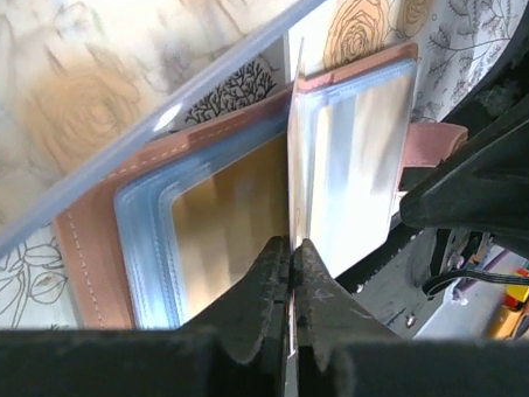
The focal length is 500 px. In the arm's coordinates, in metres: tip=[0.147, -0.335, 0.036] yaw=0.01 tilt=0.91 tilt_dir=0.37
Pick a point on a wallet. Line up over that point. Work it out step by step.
Wallet: pixel (165, 231)
Spot straight below the gripper: (228, 214)
Error right in the image ~ -0.025 m
Error up in the image ~ 0.008 m, ignoring height (the point only appears below the landing spot because of the viewpoint)
Image right, in the arm's axes = (cos(yaw), sin(yaw)) = (cos(0.01), sin(0.01)) = (1.000, 0.010)
Image up, in the arm's axes = (-sin(yaw), cos(yaw)) = (-0.010, 1.000)
Move = error right * image right + error up * image up = -0.025 * (1.000, 0.010) + 0.008 * (-0.010, 1.000) = (-0.025, 0.008) m
Goal = tip + move = (0.147, -0.335) + (-0.025, 0.008) = (0.122, -0.327) m
Length of the move = sqrt((-0.025)**2 + 0.008**2) = 0.026 m
Lined up already (within 0.02 m)? 0.026 >= 0.02, so no
